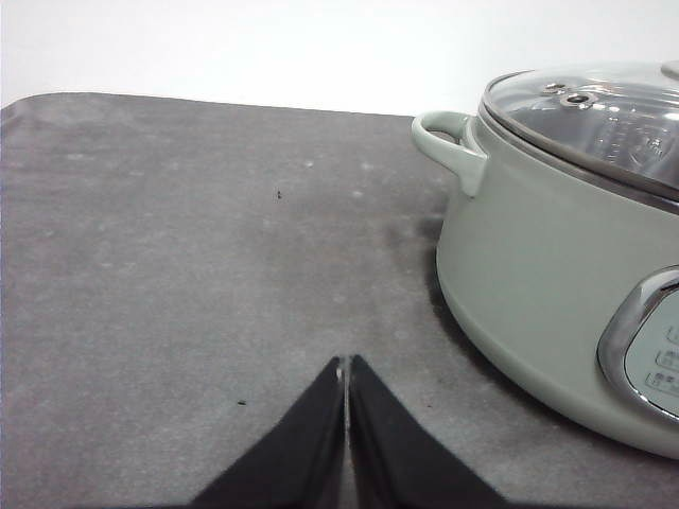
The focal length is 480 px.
Operator: Estimate depth: the surface at (420, 259). Tell me briefly.
Robot: Roughly 0.39 meters from the viewpoint.
Operator: Need depth of the surface at (63, 121) from the camera. Tell me briefly.
Robot: Maybe 0.58 meters.
Operator: From the camera, how far is the surface at (233, 397)? Tell me briefly.
Robot: Maybe 0.26 meters.
Operator: What's the distance to the surface at (188, 183) from the camera position? Tell me briefly.
Robot: The surface at (188, 183) sits about 0.47 meters away.
Operator: Of the two, the surface at (86, 155) and the surface at (223, 217), which is closest to the camera? Tell me briefly.
Robot: The surface at (223, 217) sits closer.
Operator: What is the true 3D distance from the surface at (86, 155) to the surface at (420, 259)? Tell me briefly.
Robot: Roughly 0.36 meters.
Operator: depth of the surface at (636, 381)
Tell me briefly.
Robot: About 0.20 meters.
Operator: What's the as-the-crow-flies distance from the surface at (63, 121) to the surface at (636, 381)? Tell me briefly.
Robot: Best guess: 0.63 meters.
